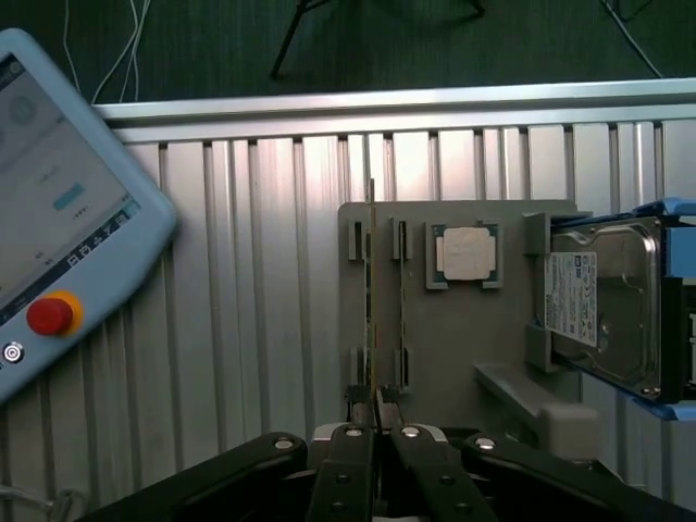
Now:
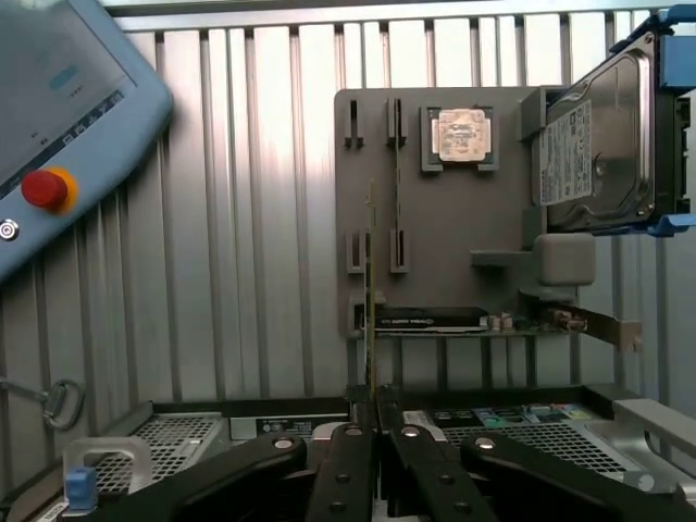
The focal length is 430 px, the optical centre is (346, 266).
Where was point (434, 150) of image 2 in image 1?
[439, 268]
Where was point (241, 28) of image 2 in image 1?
[245, 140]
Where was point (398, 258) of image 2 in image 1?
[403, 379]
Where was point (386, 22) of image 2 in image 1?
[390, 133]
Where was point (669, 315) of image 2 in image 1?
[672, 424]
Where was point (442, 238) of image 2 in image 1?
[446, 352]
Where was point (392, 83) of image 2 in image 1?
[396, 194]
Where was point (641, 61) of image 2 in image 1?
[646, 241]
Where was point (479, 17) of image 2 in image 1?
[483, 128]
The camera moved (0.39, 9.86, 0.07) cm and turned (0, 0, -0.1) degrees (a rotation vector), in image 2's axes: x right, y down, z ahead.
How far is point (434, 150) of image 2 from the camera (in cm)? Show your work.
Same point in image 1: (439, 268)
Lens distortion: small
Corrected for the turn = (439, 268) rotated by (0, 0, 0.1) degrees = (439, 268)
Shift in y = 268 - 150 = 118 px
Pixels from centre = 268 - 266 = 2 px
Depth = (focal length * move down - pixels from centre * move ahead) / shift = (430 * 9.86 - 2 * 0.07) / 118 = (4239.8 - 0.14) / 118 = 4239.66 / 118 = 35.9 cm
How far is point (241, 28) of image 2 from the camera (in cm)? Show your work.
Same point in image 1: (245, 140)
Lens distortion: small
Corrected for the turn = (245, 140) rotated by (0, 0, 0.1) degrees = (245, 140)
Shift in y = 140 - 28 = 112 px
Pixels from centre = 140 - 266 = -126 px
Depth = (focal length * move down - pixels from centre * move ahead) / shift = (430 * 9.86 - (-126) * 0.07) / 112 = (4239.8 - (-8.82)) / 112 = 4248.62 / 112 = 37.9 cm
